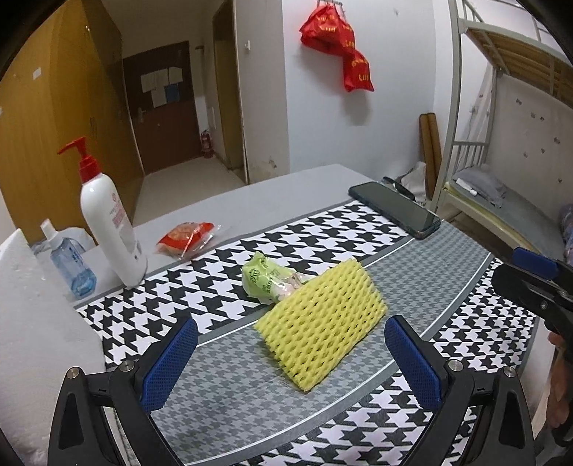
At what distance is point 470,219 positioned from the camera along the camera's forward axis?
1399mm

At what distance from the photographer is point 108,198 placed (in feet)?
0.64

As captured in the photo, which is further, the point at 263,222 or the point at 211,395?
the point at 263,222

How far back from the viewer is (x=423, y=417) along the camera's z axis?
0.11m

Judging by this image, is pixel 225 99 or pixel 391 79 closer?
pixel 391 79

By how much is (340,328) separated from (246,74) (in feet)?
6.00

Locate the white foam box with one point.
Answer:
(39, 344)

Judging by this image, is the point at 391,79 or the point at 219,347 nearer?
the point at 219,347

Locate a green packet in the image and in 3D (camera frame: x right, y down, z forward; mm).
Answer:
(265, 278), at (-19, 41, 202)

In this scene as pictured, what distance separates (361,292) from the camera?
18.9 centimetres

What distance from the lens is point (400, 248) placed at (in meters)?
0.28

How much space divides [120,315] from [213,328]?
0.432 feet

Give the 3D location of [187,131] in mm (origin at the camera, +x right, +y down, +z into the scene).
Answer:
(-1579, -1651, 3103)

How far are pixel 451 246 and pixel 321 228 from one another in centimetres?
20.4

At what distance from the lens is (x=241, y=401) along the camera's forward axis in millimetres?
140

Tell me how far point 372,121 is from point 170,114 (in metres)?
2.98

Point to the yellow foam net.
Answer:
[321,323]

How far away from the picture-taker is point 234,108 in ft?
7.50

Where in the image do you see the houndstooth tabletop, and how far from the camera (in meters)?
[223, 392], 0.146 meters

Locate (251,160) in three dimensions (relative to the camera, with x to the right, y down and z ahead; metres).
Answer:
(-0.310, -0.645, 1.909)

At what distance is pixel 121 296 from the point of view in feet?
0.76
